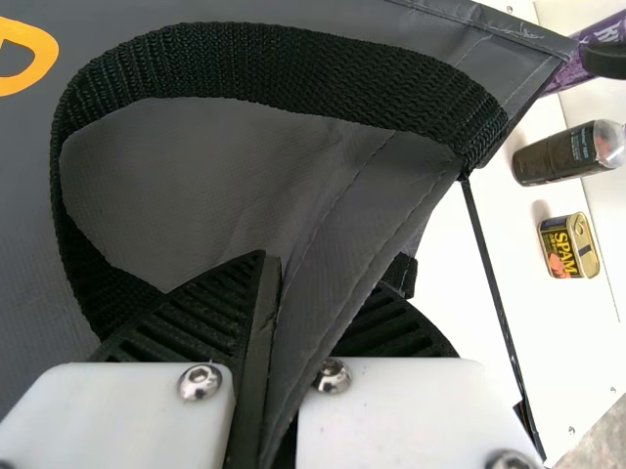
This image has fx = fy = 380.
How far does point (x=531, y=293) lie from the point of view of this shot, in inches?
21.9 in
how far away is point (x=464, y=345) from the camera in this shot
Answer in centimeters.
47.8 cm
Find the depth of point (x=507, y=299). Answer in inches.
20.8 in
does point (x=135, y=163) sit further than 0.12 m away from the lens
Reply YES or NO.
YES
